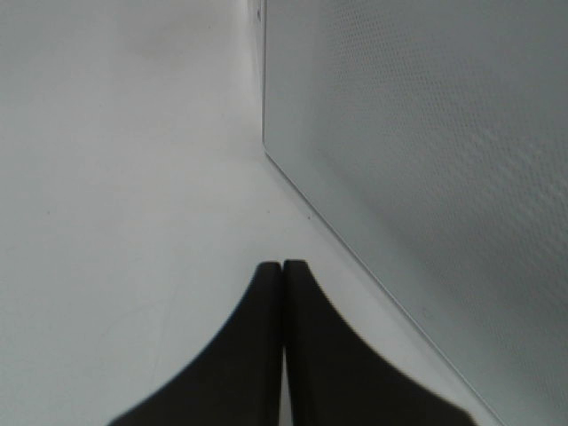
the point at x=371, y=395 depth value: 6.2cm
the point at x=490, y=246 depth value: 18.4cm
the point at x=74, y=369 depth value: 27.9cm
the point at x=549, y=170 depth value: 14.2cm
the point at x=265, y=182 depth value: 35.2cm
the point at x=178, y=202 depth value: 34.0cm
